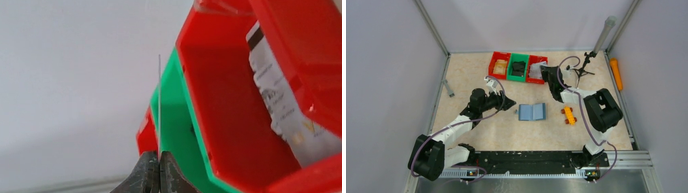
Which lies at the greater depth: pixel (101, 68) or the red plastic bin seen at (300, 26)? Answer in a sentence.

In terms of distance to the camera, between pixel (101, 68) and the red plastic bin seen at (300, 26) the larger belongs to pixel (101, 68).

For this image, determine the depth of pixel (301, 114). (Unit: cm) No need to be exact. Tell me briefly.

Pixel (301, 114) is at a depth of 24 cm.

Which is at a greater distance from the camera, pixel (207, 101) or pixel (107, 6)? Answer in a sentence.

Ranking pixel (207, 101) and pixel (107, 6) by depth, the farther comes out as pixel (107, 6).

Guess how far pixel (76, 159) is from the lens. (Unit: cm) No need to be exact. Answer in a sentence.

Seen from the camera, pixel (76, 159) lies at a depth of 69 cm.

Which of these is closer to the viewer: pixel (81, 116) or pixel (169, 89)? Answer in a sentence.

Of pixel (81, 116) and pixel (169, 89), the shallower in depth is pixel (169, 89).

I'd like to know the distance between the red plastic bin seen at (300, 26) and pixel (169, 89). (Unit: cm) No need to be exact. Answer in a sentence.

The distance from the red plastic bin seen at (300, 26) to pixel (169, 89) is 20 cm.

